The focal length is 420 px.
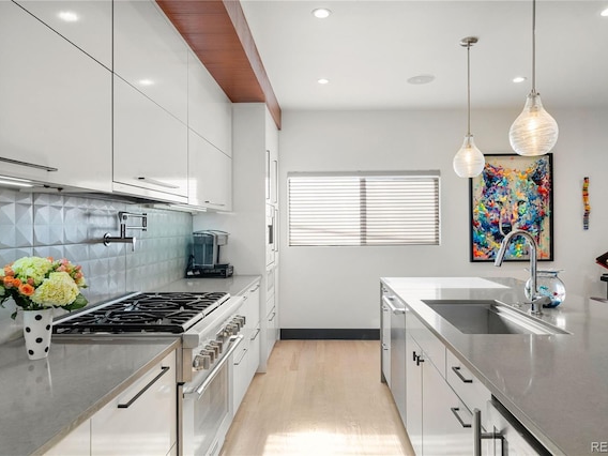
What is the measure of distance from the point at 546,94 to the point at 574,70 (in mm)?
650

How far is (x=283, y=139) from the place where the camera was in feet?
15.7

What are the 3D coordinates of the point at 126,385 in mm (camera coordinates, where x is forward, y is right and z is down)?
(1165, -484, 432)

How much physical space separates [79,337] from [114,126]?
805 millimetres

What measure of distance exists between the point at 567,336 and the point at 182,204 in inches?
83.0

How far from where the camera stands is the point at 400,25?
2759mm

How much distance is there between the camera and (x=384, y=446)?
243 centimetres

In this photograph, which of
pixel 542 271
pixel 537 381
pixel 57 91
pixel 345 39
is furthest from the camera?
pixel 345 39

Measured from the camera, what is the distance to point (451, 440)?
4.89 ft

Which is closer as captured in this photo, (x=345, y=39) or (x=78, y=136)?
(x=78, y=136)

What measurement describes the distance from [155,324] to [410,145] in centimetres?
381

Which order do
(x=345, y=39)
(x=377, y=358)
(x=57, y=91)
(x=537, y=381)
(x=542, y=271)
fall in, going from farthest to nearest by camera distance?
(x=377, y=358) > (x=345, y=39) > (x=542, y=271) > (x=57, y=91) > (x=537, y=381)

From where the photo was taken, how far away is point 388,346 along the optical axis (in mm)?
3090

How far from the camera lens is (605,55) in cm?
323

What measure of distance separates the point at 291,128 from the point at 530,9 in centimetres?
273

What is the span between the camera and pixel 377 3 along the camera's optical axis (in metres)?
2.50

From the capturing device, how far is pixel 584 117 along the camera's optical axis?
465 centimetres

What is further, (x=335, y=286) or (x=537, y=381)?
(x=335, y=286)

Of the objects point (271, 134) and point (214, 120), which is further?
point (271, 134)

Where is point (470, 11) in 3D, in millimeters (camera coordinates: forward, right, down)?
(2578, 1037, -1350)

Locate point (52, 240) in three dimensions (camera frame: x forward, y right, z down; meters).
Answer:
(1.79, -1.05, 0.05)

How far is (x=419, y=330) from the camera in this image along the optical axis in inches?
78.8

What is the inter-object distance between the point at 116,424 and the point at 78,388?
0.15m
